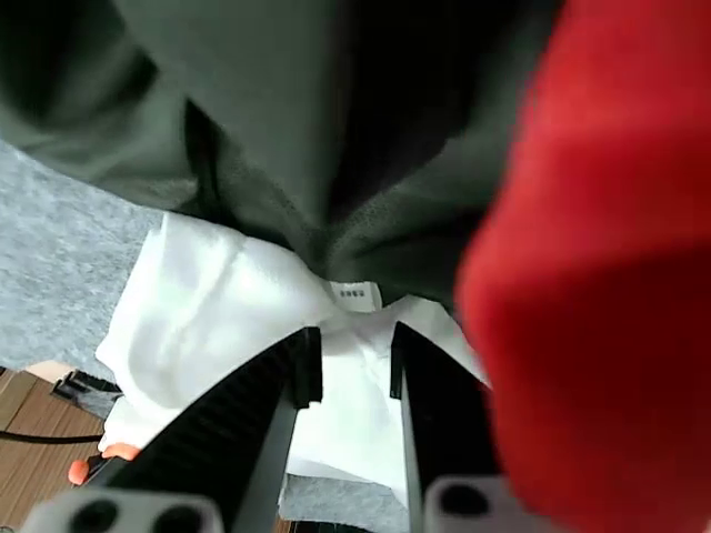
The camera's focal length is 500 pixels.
Query: What's the depth of point x=31, y=318 in this frame?
Result: 0.231 metres
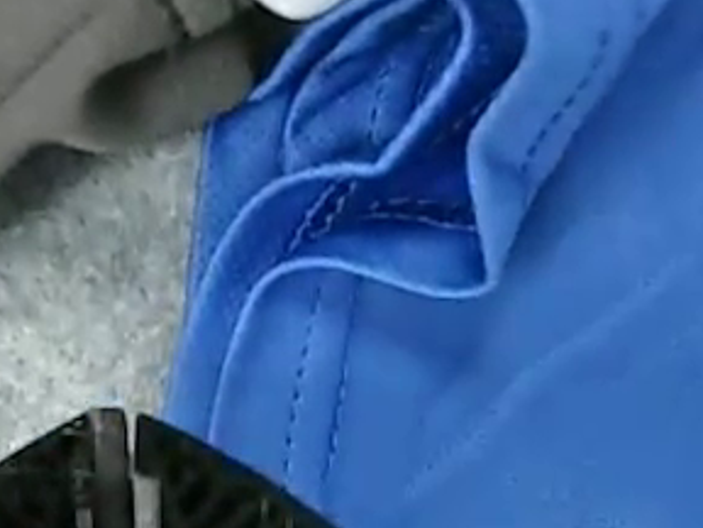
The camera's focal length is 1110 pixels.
Query: What's the depth of point x=247, y=495 in this frame?
Result: 0.113 metres
